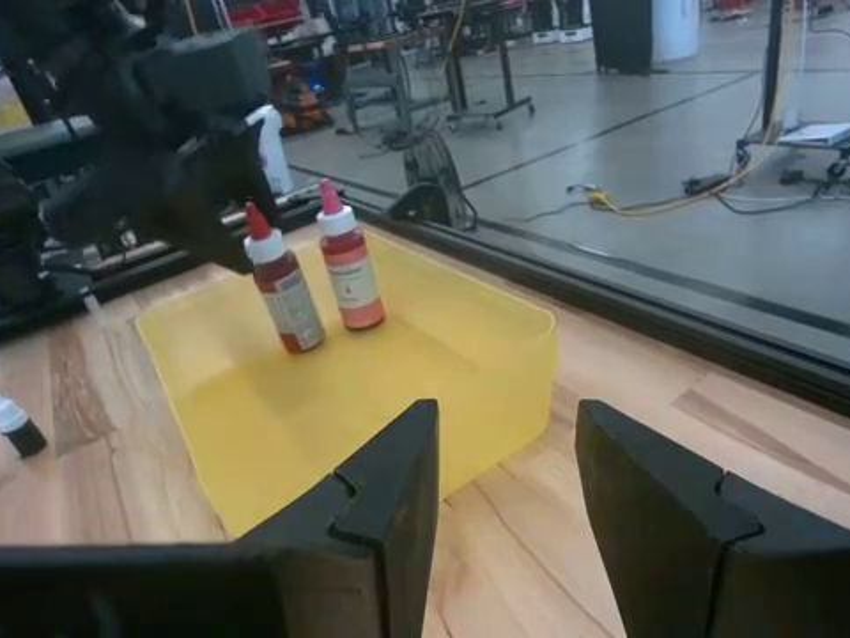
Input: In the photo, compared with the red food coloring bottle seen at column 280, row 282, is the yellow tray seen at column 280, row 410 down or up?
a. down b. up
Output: a. down
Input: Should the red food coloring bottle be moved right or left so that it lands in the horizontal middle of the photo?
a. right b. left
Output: a. right
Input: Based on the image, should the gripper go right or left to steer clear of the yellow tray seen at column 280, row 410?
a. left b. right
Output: b. right
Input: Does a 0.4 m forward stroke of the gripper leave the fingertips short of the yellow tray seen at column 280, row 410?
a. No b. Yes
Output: a. No
